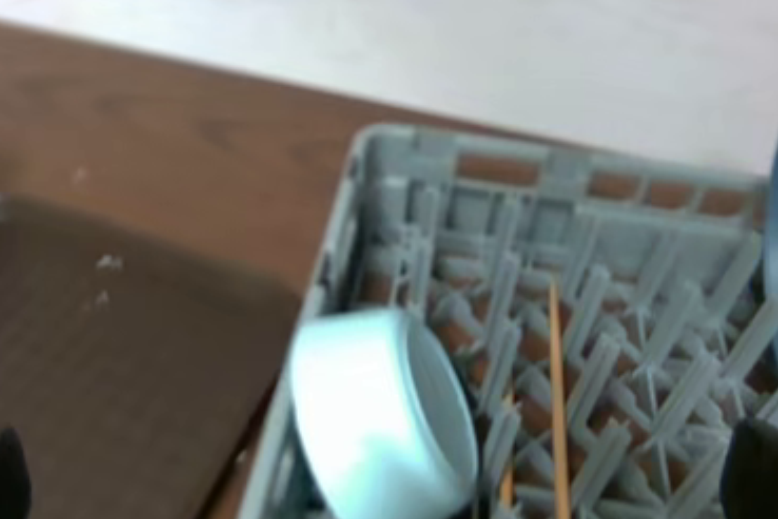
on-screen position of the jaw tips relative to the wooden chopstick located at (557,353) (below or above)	below
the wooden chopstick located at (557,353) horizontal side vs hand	right
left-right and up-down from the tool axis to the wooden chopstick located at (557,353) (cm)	12 to the right; 18 down
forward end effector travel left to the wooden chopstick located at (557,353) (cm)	30
